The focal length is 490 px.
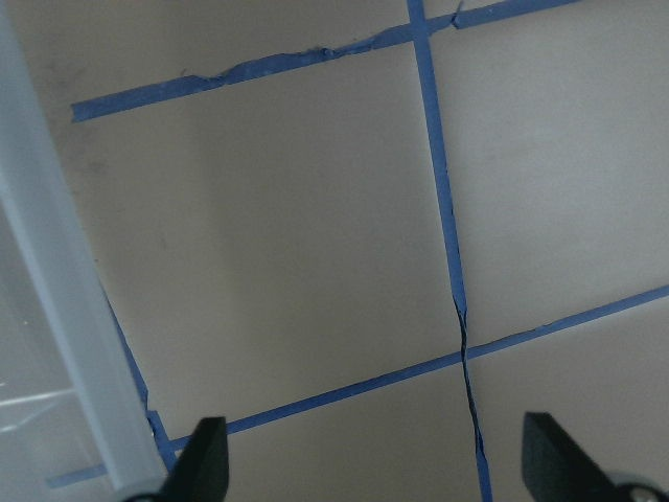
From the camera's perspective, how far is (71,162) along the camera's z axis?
0.939 ft

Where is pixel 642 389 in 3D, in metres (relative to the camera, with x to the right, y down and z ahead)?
(0.272, 0.123, 0.430)

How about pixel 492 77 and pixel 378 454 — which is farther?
pixel 378 454

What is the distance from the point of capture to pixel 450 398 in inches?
15.51

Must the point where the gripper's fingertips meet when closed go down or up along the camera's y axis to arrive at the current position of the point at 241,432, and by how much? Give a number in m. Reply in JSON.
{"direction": "down", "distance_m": 0.080}

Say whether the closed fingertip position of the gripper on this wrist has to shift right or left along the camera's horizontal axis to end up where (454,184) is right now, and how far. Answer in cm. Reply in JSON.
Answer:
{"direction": "right", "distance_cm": 6.9}

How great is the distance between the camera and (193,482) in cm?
11.2

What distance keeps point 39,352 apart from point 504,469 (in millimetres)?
384

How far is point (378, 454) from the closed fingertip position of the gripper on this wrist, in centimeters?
26.4

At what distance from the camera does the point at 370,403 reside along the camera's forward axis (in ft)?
1.250

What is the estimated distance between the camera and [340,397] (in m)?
0.374

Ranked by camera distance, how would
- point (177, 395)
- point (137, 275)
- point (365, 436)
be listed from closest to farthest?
point (137, 275) → point (177, 395) → point (365, 436)

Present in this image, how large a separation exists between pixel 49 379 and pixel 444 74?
0.329 meters

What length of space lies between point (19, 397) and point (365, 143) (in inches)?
11.35

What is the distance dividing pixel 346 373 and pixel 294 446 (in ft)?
0.241

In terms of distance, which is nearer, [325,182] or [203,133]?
[203,133]

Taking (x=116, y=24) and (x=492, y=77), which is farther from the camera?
(x=492, y=77)

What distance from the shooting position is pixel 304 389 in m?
0.366

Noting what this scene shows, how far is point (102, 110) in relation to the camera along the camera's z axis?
0.280m

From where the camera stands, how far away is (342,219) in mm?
328

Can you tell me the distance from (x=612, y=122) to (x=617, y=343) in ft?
0.608

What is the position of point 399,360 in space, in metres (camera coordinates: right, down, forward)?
(0.048, 0.084, 0.373)

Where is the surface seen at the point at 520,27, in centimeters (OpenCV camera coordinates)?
(11.6, -14.2, 30.8)

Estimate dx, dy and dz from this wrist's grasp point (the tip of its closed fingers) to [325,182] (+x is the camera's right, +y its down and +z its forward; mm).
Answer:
(-19, -102, 158)

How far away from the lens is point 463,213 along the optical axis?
1.126 ft

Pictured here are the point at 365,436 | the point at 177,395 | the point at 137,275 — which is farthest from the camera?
the point at 365,436

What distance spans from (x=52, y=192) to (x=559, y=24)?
333 mm
